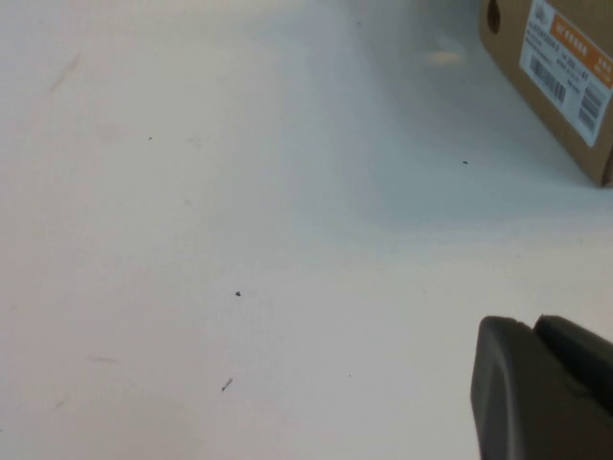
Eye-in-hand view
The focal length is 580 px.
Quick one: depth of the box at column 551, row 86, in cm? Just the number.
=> 36.7
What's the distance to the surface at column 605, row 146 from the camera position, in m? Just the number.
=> 0.323
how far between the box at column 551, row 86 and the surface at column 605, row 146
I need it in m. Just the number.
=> 0.064
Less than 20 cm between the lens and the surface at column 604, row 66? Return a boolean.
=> False
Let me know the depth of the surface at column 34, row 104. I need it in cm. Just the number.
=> 42.5
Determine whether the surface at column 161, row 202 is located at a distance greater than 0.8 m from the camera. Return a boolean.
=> False
